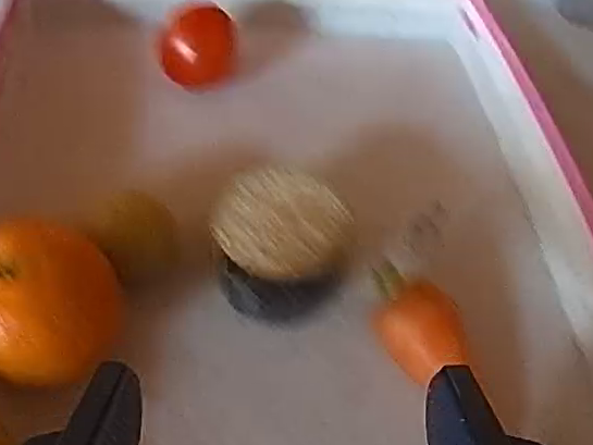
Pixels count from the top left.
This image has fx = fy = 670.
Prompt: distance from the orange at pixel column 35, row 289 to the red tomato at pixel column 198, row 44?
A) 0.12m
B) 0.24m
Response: A

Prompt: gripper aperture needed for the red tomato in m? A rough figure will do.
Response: 0.03m.

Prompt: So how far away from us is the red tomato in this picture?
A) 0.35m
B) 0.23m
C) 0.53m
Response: B

